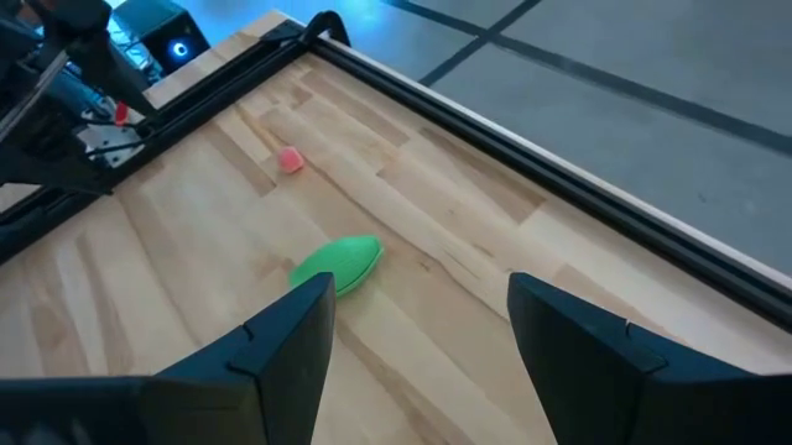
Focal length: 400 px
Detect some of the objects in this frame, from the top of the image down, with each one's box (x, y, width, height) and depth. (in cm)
1. small red cube: [278, 146, 26, 28]; 48.9 cm
2. green oval object: [288, 236, 96, 61]; 36.4 cm

